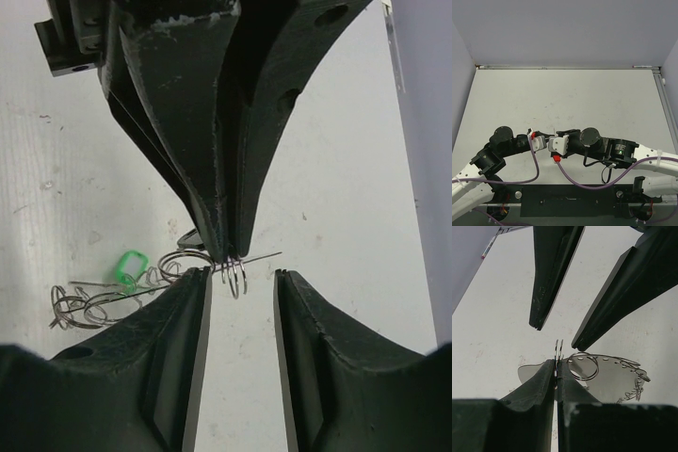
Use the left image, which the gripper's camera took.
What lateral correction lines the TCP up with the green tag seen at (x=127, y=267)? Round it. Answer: Left 11 centimetres.
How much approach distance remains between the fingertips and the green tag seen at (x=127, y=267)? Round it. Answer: Approx. 13 centimetres.
